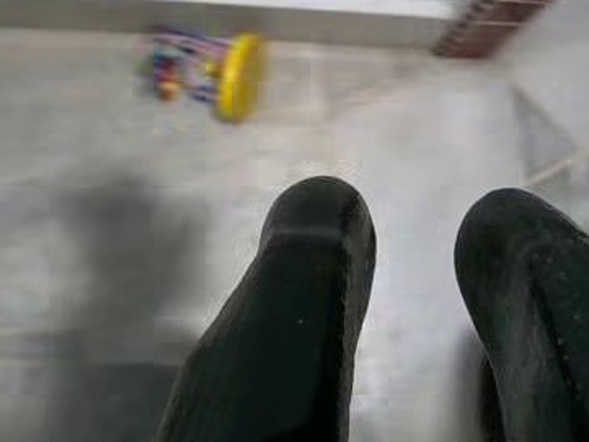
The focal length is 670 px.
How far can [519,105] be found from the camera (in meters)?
0.71

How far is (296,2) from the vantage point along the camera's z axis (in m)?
0.61

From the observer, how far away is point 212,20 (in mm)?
644

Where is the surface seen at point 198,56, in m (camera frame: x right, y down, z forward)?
(-0.096, -0.166, 0.674)

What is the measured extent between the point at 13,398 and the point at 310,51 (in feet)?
1.43

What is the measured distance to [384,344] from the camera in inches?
26.66

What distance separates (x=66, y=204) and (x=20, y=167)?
5.7 centimetres

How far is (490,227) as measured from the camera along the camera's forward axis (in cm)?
9.0

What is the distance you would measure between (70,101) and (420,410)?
1.515ft

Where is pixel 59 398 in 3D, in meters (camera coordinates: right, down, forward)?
(-0.214, 0.162, 0.657)

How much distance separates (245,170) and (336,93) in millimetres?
125

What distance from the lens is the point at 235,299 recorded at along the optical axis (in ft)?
0.24

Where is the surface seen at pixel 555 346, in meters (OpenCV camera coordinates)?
(0.025, 0.012, 0.064)

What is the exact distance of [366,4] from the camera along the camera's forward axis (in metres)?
0.61

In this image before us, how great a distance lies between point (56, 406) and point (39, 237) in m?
0.16

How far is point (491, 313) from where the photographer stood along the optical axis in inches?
3.51

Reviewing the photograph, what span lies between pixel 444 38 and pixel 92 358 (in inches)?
18.35

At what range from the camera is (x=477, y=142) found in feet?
2.31
